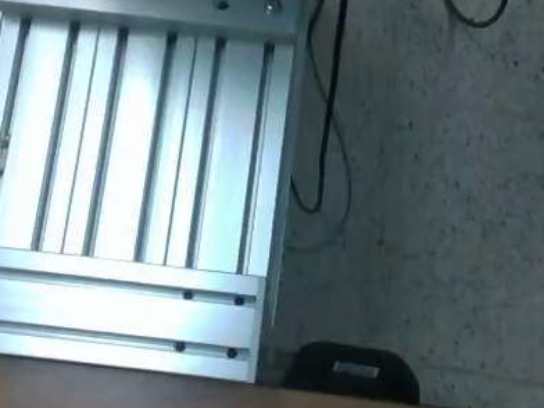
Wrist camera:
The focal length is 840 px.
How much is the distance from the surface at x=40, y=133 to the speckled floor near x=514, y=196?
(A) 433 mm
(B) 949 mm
B
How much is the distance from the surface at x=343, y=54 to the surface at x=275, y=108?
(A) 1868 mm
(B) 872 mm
B
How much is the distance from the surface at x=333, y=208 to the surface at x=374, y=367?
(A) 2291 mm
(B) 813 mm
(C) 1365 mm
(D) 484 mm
D
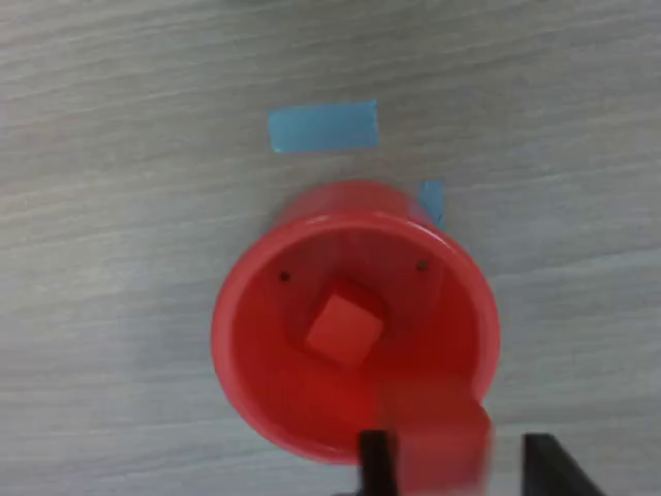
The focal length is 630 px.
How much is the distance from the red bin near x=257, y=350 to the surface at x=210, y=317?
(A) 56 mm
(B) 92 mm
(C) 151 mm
A
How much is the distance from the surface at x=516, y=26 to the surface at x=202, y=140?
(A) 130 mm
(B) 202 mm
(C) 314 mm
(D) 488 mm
A
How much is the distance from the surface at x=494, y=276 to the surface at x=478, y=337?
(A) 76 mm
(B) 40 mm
A
